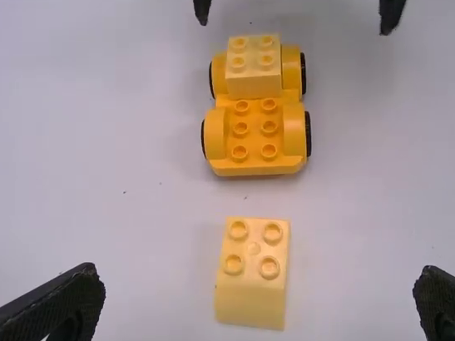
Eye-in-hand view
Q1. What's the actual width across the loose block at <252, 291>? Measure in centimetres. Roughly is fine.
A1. 3

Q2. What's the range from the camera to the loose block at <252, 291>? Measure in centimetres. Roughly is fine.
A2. 14

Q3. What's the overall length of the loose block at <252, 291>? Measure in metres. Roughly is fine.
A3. 0.05

